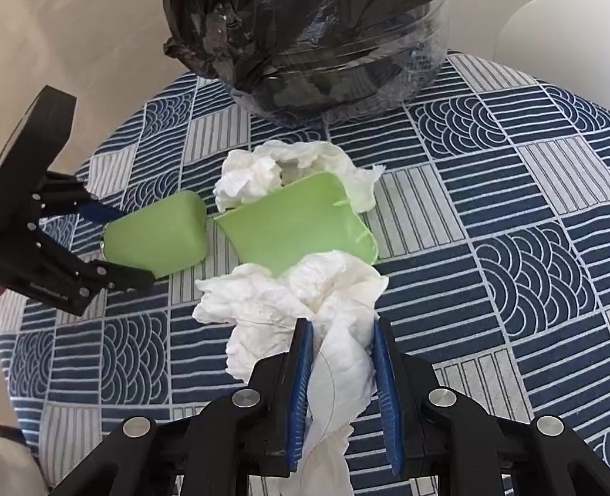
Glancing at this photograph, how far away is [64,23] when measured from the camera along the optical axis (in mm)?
404

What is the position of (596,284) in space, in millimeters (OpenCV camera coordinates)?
(188, 26, 178)

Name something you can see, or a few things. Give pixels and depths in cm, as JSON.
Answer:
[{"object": "bin", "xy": [314, 9], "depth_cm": 17.6}, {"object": "crumpled white tissue", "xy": [332, 378], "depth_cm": 11.4}]

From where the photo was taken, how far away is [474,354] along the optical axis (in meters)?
0.186

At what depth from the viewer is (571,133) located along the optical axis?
0.240 meters

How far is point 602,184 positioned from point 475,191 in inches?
4.42

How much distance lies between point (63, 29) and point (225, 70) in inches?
16.93

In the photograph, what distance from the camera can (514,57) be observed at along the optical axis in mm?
363

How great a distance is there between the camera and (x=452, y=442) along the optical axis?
0.199 feet

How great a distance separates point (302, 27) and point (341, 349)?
0.179 metres

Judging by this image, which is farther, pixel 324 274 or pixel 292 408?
pixel 324 274

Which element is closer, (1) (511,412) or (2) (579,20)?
(1) (511,412)

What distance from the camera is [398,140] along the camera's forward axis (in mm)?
281

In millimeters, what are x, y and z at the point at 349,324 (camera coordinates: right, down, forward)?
(15, 27, 123)

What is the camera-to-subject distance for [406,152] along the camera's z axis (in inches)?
10.76

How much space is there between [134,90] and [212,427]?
67.6 centimetres

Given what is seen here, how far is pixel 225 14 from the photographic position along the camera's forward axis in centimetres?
20.4
